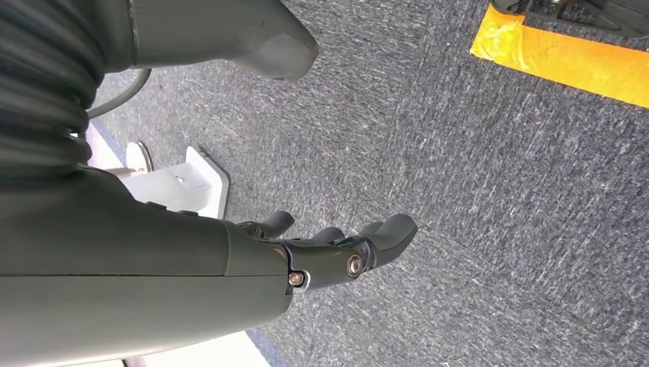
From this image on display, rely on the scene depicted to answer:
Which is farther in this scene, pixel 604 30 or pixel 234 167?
pixel 234 167

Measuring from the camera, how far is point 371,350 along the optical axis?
2.862 ft

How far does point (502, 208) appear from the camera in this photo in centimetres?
58.7

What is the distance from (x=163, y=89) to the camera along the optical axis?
1.44m

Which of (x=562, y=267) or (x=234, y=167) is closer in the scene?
(x=562, y=267)

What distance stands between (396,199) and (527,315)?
1.068 feet

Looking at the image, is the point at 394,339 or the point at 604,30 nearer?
the point at 604,30

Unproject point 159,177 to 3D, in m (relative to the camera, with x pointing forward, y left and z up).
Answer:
(1.197, 0.597, 0.040)

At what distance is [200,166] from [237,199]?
0.21m

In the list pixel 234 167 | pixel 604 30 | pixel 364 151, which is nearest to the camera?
pixel 604 30

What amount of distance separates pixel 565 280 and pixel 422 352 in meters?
0.36

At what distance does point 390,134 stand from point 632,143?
38.9cm

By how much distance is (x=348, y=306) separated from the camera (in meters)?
0.90

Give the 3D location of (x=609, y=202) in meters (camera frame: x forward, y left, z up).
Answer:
(0.484, -0.425, -0.021)

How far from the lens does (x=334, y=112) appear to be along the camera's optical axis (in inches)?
31.89

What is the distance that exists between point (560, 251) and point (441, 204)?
0.690 ft

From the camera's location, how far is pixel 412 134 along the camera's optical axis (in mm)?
679

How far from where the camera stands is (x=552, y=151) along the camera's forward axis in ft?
1.70

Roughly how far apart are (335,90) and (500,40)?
36.7 centimetres

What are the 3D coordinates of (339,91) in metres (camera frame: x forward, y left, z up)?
(0.788, -0.038, 0.231)

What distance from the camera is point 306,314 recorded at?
1.03m

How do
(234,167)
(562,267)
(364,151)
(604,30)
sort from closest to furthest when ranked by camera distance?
1. (604,30)
2. (562,267)
3. (364,151)
4. (234,167)

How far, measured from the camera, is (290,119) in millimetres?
924
